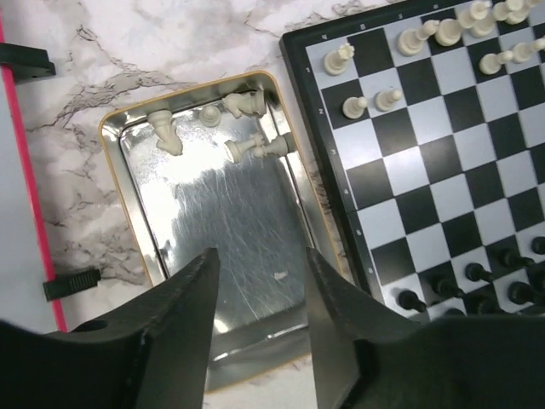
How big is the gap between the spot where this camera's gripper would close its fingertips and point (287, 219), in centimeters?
14.3

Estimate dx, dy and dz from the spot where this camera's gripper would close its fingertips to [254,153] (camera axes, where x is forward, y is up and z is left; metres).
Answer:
(0.129, 0.058, 0.009)

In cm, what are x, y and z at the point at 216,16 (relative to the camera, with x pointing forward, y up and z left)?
(28.1, 14.2, 4.2)

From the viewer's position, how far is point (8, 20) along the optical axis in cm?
26.0

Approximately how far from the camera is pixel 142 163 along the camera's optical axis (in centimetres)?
27.3

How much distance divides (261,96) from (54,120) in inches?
5.92

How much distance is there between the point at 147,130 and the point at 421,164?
0.696ft

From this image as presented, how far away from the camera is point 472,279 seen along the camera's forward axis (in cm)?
29.7

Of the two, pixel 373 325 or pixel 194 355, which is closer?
pixel 373 325

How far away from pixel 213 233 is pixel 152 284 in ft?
0.185

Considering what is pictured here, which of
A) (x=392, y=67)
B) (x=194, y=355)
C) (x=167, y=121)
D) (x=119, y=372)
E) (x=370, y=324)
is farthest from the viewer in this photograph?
(x=392, y=67)

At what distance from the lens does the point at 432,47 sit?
0.289 metres

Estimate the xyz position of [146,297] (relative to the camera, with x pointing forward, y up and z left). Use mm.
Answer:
(94, -24, 32)

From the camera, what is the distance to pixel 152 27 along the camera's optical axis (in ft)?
0.900

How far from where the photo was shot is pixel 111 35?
0.270 metres

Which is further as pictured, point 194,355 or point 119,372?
point 194,355

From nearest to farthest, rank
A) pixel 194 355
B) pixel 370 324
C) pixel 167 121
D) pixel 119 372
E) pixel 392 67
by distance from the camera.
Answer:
pixel 119 372, pixel 370 324, pixel 194 355, pixel 167 121, pixel 392 67

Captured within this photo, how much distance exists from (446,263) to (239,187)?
17.9 centimetres

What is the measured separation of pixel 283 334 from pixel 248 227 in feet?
0.299

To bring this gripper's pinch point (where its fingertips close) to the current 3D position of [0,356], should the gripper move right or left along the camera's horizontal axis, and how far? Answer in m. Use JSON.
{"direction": "left", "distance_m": 0.021}

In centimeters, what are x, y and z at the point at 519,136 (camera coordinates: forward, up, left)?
(30.3, 5.6, -20.7)

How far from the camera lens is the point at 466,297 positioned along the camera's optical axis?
0.300m

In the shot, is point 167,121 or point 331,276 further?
point 167,121

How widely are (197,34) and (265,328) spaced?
0.232m

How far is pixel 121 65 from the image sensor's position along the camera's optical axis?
272mm

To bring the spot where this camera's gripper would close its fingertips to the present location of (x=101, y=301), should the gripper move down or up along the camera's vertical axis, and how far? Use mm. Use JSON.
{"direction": "down", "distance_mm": 52}

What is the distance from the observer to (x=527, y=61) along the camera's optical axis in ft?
0.990
